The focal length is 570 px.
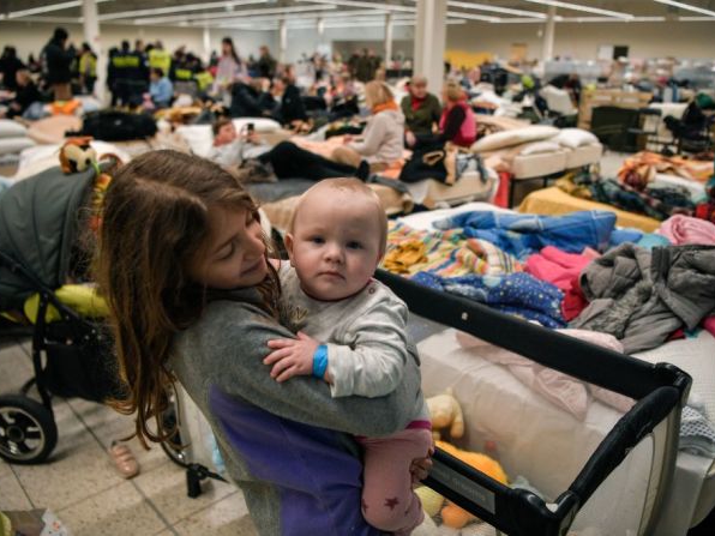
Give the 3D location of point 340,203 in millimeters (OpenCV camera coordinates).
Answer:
(-31, -114, 1010)

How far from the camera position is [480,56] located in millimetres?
18685

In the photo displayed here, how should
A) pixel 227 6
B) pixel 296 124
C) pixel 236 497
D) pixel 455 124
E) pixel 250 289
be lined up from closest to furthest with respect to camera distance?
pixel 250 289
pixel 236 497
pixel 455 124
pixel 296 124
pixel 227 6

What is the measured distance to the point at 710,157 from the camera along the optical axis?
20.9ft

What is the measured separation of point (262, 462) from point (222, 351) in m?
0.21

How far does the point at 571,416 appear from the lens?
1638 millimetres

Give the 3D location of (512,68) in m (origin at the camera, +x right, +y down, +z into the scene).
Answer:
(4.12, -5.28, 15.16)

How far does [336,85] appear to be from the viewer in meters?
12.3

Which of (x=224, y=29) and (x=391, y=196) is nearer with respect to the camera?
(x=391, y=196)

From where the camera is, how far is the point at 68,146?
2573 mm

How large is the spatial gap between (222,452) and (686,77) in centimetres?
1378

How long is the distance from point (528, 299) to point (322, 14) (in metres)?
17.8

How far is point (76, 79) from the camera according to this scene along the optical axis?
37.3ft

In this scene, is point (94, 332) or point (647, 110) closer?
point (94, 332)

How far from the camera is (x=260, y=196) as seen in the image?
12.7ft

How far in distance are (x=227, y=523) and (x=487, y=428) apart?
102 centimetres

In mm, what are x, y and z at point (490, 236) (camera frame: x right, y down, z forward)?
(721, -170, 3114)

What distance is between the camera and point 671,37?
44.2 ft

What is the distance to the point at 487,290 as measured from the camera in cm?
236

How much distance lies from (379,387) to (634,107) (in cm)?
1065

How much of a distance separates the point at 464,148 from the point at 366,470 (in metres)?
5.64

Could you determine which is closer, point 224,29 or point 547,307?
point 547,307

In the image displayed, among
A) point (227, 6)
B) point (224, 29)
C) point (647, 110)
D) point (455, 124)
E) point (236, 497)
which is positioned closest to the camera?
point (236, 497)
